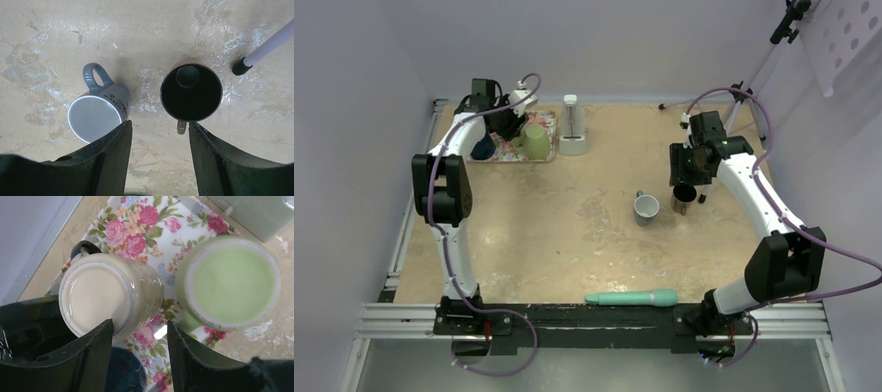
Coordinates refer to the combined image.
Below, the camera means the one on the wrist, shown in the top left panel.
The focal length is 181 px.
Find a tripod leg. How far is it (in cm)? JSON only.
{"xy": [273, 37], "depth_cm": 19.0}
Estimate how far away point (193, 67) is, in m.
0.265
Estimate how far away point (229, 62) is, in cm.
26.3
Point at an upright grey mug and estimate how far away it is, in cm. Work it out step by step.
Pixel: (96, 112)
Endpoints: (77, 98), (127, 116)
Size in the image = sqrt((127 - 77)^2 + (116 - 98)^2) = 53 px
Physical size: about 6.2 cm
Depth = focal length * physical size / size in the image = 181 * 6.2 / 53 = 21.2 cm
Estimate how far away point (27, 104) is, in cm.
31.9
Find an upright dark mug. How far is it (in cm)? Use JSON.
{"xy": [190, 92], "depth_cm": 27.2}
